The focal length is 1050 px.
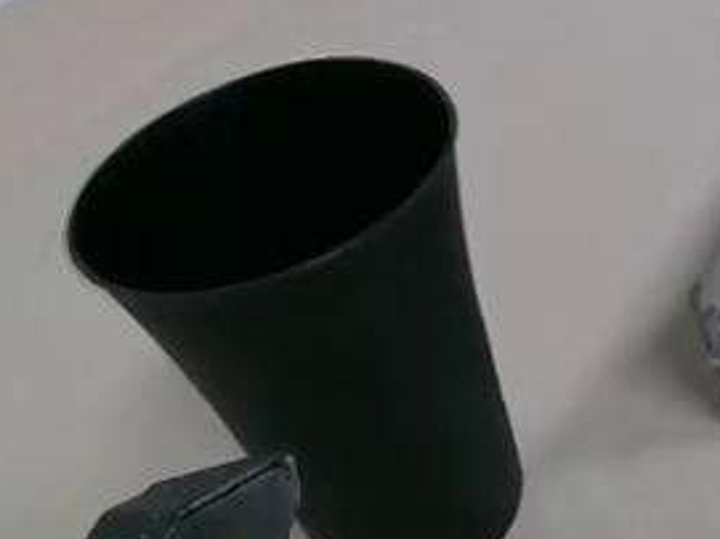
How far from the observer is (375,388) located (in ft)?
0.687

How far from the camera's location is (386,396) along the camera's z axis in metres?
0.212

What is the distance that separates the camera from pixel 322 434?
8.53 inches

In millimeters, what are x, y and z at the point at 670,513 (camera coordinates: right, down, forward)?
(75, 59, 244)

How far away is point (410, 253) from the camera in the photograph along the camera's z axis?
195mm

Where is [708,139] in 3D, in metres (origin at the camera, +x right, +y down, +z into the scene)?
(0.121, -0.046, 0.357)

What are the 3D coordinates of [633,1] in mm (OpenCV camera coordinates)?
(116, -114, 442)

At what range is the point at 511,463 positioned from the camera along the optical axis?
0.252 metres

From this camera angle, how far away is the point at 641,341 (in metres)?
0.292

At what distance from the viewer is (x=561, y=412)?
11.05 inches

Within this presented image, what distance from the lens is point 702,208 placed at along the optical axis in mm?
330

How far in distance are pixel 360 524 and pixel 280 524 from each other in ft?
0.453

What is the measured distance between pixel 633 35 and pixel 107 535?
1.255 feet

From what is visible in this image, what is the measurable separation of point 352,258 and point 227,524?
0.103m

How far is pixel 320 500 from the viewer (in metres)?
0.235
